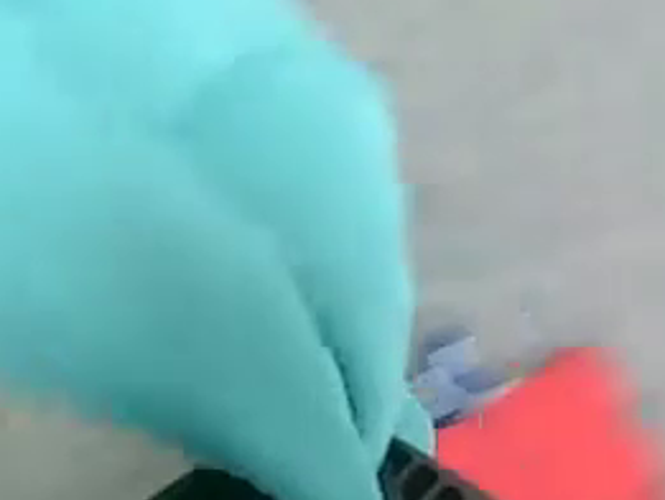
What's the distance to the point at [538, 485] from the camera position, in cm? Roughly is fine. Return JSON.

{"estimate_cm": 32}

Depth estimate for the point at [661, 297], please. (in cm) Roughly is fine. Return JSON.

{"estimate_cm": 43}

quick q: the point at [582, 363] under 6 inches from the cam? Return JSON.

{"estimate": false}

